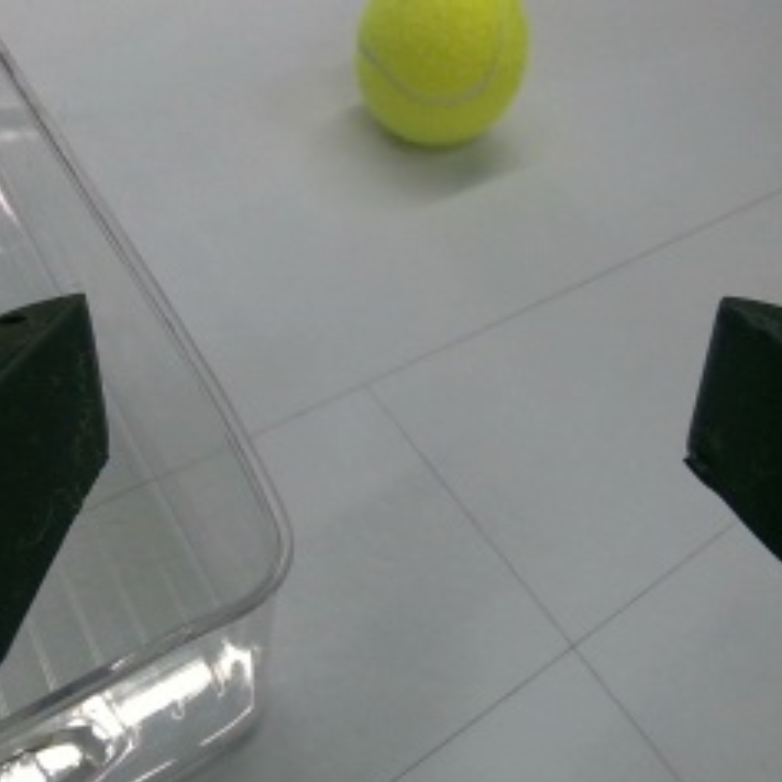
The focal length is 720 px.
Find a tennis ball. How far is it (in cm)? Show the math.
Position in the image: (443, 47)
Endpoints: (358, 72), (519, 72)
Apparent size = 519 - 358 = 161 px
Physical size ≈ 5.9 cm
Distance from the camera = focal length * physical size / apparent size = 720 * 5.9 / 161 = 26.4 cm
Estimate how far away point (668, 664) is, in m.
0.17
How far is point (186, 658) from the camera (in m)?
0.16
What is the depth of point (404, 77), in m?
0.26
